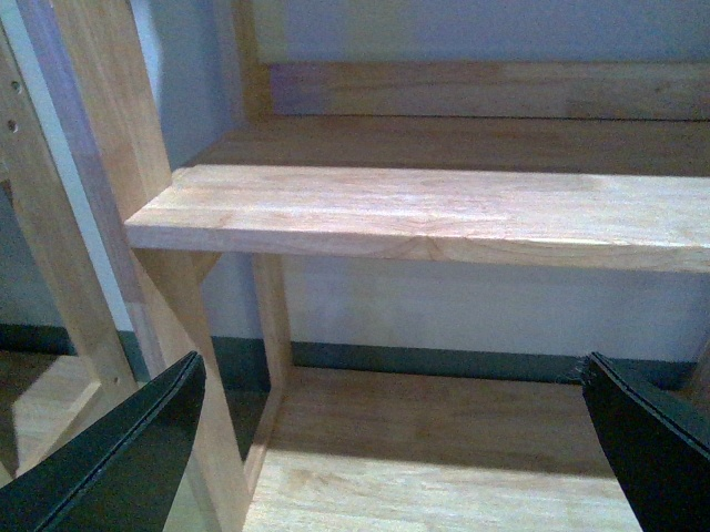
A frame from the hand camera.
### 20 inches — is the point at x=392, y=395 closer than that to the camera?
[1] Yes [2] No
2

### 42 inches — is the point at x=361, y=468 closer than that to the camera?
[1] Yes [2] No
1

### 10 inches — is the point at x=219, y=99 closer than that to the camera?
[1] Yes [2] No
2

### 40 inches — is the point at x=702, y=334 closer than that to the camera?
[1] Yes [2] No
1

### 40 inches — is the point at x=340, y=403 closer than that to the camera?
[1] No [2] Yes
2

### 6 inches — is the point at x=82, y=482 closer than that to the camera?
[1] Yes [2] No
1

